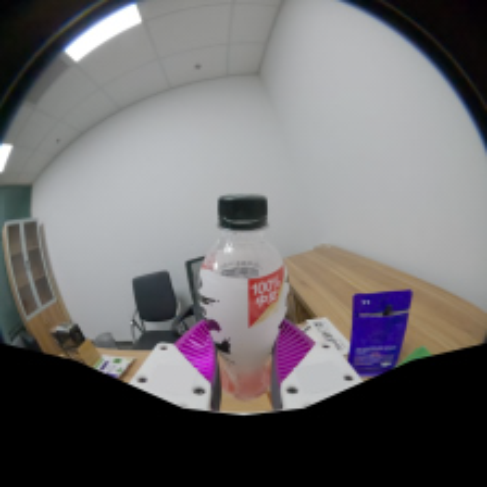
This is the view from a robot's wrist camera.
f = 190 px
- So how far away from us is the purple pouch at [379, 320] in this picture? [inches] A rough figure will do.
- around 10 inches
